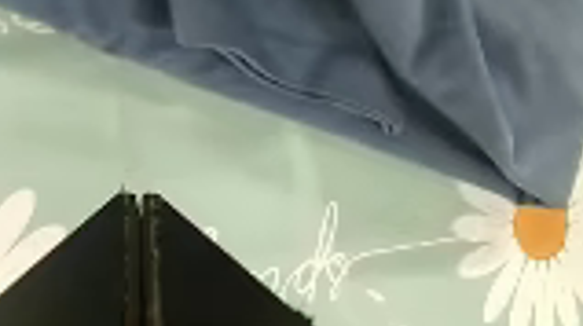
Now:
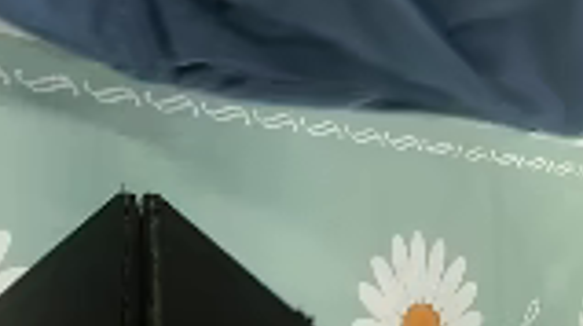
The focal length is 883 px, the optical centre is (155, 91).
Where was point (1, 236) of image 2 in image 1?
[25, 196]
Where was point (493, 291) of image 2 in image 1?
out of view
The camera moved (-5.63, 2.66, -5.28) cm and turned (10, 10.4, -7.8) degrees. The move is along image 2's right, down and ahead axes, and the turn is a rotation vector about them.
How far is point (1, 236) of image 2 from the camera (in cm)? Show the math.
In image 1: (25, 196)
Lens distortion: small
Without the rotation = (25, 196) rotated by (-10, -10.4, 7.8) degrees = (-179, 334)
Disparity in x = -179 - 1 = -180 px
Pixels from centre = -179 - 155 = -334 px
Depth = (focal length × move right - pixels from centre × move ahead) / disparity = (883 × (-5.63) - (-334) × (-5.28)) / (-180) = (-4971.29 - 1763.52) / (-180) = -6734.81 / (-180) = 37.4 cm
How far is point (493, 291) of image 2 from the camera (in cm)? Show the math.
In image 1: out of view, so can't triangulate
Depth ≈ 55.6 cm
